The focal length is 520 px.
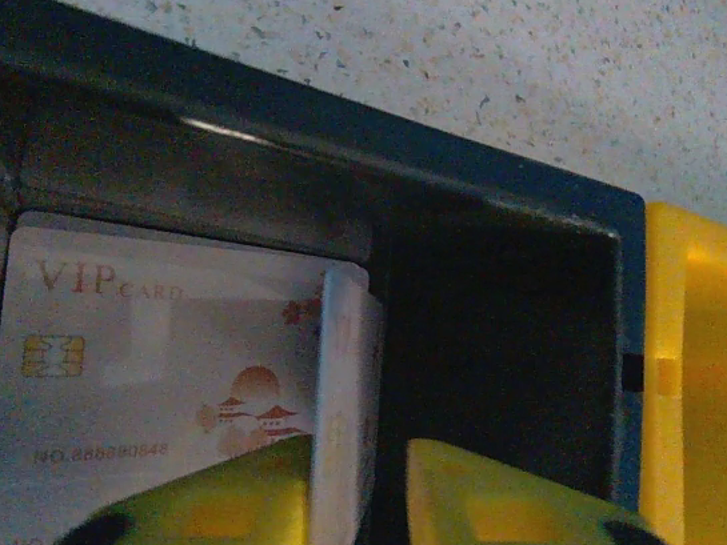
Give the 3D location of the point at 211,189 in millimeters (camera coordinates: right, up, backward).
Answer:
(-26, 14, -88)

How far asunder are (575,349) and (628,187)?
15.9cm

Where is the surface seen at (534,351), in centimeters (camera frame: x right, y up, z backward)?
(3.6, -1.6, -10.8)

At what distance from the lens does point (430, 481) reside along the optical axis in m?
0.074

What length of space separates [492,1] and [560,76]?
0.137 feet

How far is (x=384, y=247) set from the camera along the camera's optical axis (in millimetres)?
130

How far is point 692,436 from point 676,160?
132 mm

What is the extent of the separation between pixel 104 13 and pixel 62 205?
2.13 inches

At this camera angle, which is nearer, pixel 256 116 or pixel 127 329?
pixel 256 116

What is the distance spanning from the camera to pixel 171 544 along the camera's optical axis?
0.190 ft

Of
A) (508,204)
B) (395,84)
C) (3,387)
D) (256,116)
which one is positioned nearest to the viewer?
(256,116)

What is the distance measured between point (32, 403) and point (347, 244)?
78 mm

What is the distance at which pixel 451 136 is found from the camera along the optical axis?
79mm

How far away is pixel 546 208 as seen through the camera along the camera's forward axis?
0.088 meters

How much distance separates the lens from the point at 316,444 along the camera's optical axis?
0.074 m

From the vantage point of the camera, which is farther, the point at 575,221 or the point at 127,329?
the point at 127,329

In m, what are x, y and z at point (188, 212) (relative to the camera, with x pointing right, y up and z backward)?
(-0.036, 0.013, -0.108)

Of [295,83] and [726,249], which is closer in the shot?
[295,83]

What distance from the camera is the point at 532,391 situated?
10.7 cm

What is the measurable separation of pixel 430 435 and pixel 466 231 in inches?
2.22

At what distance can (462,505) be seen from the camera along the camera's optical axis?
2.64 inches

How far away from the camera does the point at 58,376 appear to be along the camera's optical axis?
11.1 centimetres

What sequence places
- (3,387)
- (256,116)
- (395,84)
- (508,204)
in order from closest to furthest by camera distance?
(256,116) → (508,204) → (3,387) → (395,84)
